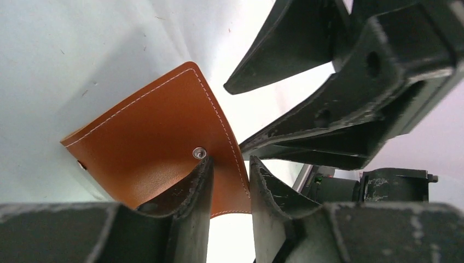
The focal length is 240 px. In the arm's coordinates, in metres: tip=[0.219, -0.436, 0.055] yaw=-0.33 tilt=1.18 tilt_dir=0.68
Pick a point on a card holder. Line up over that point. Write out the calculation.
Card holder: pixel (148, 137)
Spot straight below the gripper: (230, 160)
Offset right in the picture ≈ -0.043 m
Offset up in the picture ≈ 0.015 m
Picture right, in the arm's axes = (cos(yaw), sin(yaw)) = (cos(-0.33), sin(-0.33)) = (0.946, -0.324)
Picture up, in the arm's axes = (-sin(yaw), cos(yaw)) = (0.324, 0.946)
Move = offset right · picture right + offset up · picture up = -0.043 · (0.946, -0.324) + 0.015 · (0.324, 0.946) = (-0.036, 0.028) m
Target = tip + move = (0.219, -0.436) + (-0.036, 0.028) = (0.183, -0.408) m
Distance to move = √((-0.036)² + 0.028²) = 0.046 m
Lined up to begin with (within 0.02 m)? 0.046 ≥ 0.02, so no
